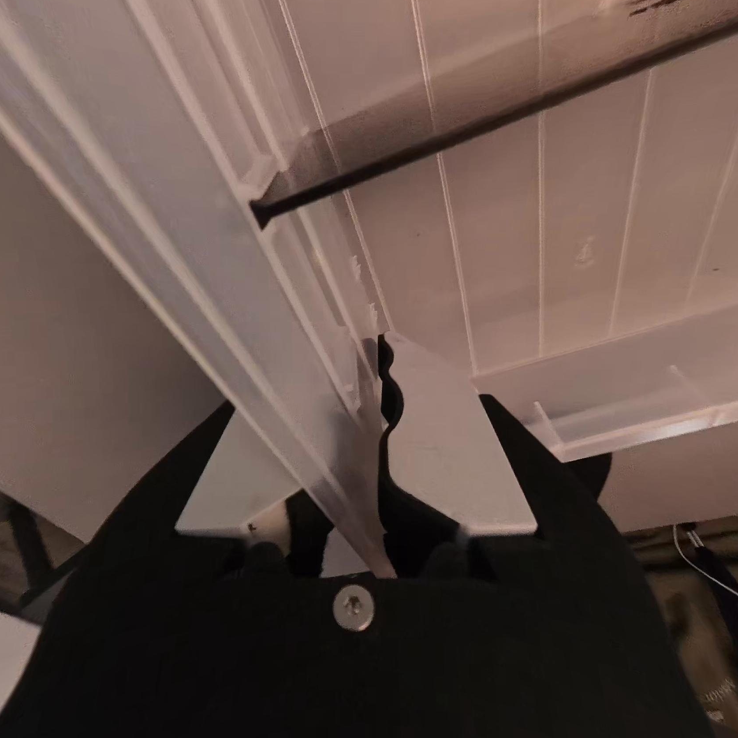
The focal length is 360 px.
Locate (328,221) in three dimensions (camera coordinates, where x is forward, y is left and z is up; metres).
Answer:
(0.117, 0.014, 0.050)

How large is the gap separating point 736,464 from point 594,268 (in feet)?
0.806

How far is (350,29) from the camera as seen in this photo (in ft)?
0.322

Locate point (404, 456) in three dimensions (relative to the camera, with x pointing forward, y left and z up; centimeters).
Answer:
(7.8, -0.8, -1.9)

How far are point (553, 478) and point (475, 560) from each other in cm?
2.5

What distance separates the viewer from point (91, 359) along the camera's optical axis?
0.536 feet

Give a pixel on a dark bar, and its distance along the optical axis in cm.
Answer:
(514, 116), 11.4 cm

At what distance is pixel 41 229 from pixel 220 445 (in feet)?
0.381

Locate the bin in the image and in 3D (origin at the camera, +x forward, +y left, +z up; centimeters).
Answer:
(514,212), at (13.5, -5.6, 6.0)

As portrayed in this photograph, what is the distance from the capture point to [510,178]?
127mm

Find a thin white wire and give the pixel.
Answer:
(731, 590)

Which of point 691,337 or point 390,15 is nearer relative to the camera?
point 390,15

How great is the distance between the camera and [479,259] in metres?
0.147

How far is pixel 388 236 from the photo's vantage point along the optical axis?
5.41 inches

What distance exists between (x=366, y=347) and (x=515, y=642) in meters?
0.102

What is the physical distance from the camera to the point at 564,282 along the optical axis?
158 mm

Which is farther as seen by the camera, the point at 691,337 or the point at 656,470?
the point at 656,470

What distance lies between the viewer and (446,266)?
14.8 cm

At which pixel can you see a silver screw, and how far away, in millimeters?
(353,607), 53 millimeters

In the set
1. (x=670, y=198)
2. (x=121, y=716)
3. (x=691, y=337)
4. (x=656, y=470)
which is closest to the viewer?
(x=121, y=716)

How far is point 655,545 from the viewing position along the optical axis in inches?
15.48
